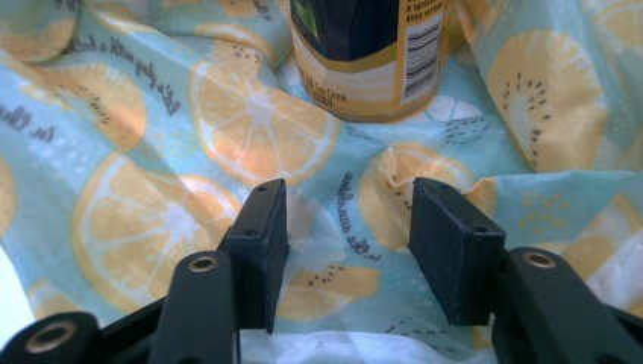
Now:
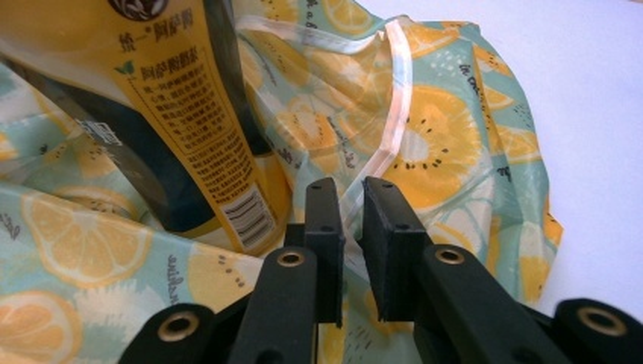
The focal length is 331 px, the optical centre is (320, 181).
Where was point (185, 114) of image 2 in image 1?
out of view
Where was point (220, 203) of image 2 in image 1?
[409, 22]
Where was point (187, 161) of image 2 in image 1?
out of view
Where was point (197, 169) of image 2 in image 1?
out of view
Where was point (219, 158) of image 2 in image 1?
out of view
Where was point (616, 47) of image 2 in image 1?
out of view
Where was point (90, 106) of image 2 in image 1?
out of view
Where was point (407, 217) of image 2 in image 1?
on the gripper
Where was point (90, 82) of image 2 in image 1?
out of view
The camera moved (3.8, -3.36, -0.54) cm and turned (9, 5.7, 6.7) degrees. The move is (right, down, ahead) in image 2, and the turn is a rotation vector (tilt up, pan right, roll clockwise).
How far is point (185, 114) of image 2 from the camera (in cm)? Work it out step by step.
Same point in image 1: out of view, so can't triangulate
Depth by eye ≈ 6.9 cm
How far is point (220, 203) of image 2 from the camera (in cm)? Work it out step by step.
Same point in image 1: (409, 22)
Lens distortion: small
Corrected for the turn = (409, 22) rotated by (-9, -5.7, -6.7) degrees = (356, 78)
Disparity in x = 356 − 220 = 136 px
Pixels from centre = 356 − 320 = 36 px
Depth = (focal length × move right − pixels from centre × move ahead) / disparity = (331 × 3.8 − 36 × (-0.54)) / 136 = (1257.8 − (-19.44)) / 136 = 1277.24 / 136 = 9.4 cm
